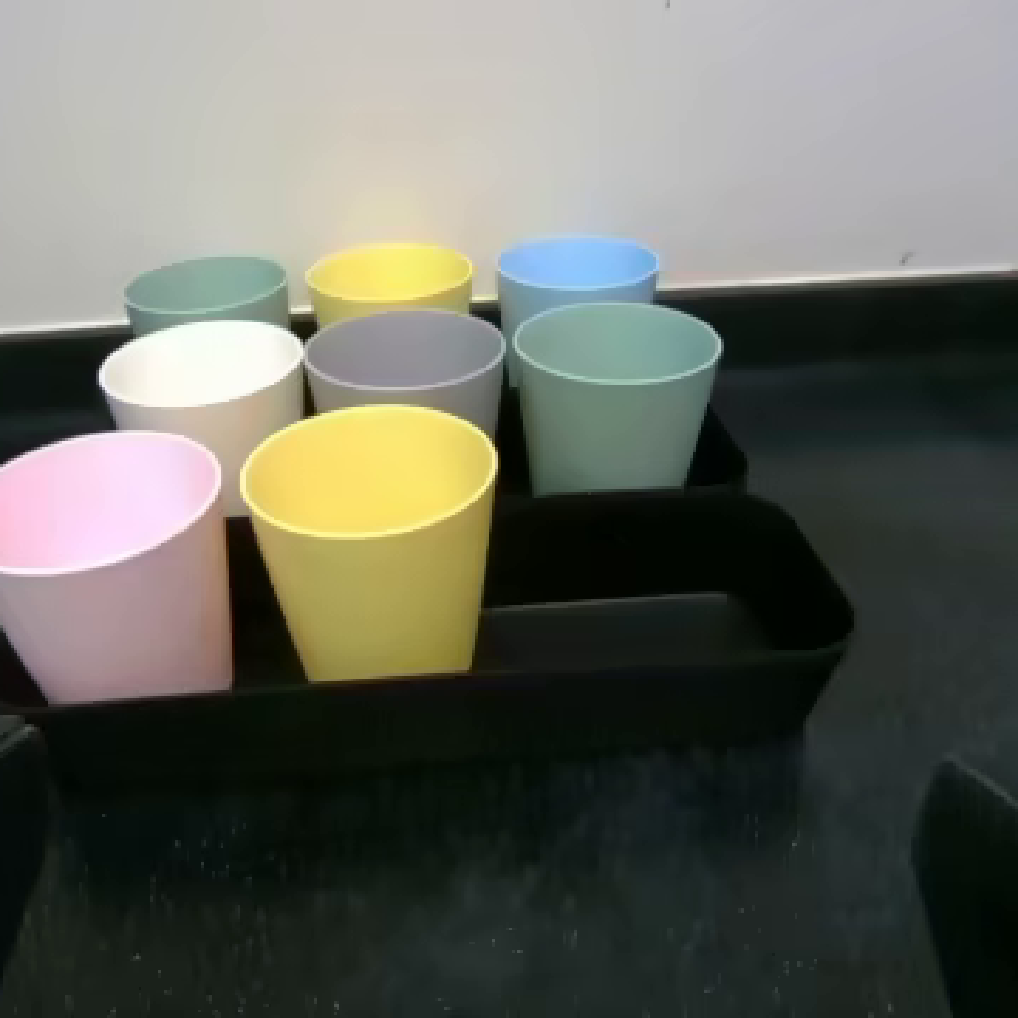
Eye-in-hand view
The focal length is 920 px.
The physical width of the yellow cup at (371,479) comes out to 6 cm.
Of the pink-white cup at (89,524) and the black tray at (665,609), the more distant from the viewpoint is the black tray.
